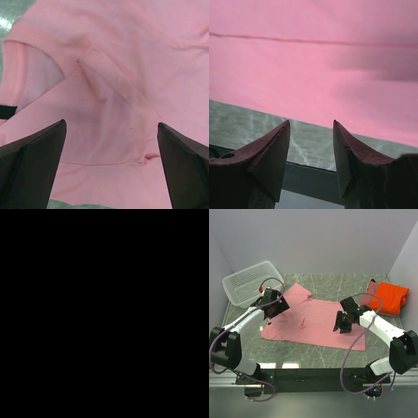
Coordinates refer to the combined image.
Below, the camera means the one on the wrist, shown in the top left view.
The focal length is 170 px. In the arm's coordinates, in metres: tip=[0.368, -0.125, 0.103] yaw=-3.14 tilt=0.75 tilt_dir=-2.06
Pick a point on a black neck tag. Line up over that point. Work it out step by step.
Black neck tag: at (5, 112)
Where the gripper would land: (87, 103)
Error right in the picture ≈ -0.096 m
Error up in the picture ≈ -0.003 m
Picture right, in the arm's axes = (cos(yaw), sin(yaw)) = (cos(-3.14), sin(-3.14)) = (-1.000, -0.002)
Picture up, in the arm's axes = (-sin(yaw), cos(yaw)) = (0.002, -1.000)
Move = error right * picture right + error up * picture up = -0.096 * (-1.000, -0.002) + (-0.003) * (0.002, -1.000) = (0.096, 0.003) m
Target = tip + move = (0.368, -0.125) + (0.096, 0.003) = (0.464, -0.122) m
Length of the move = sqrt(0.096^2 + 0.003^2) = 0.096 m
Lined up before moving (within 0.02 m)? 0.096 >= 0.02, so no
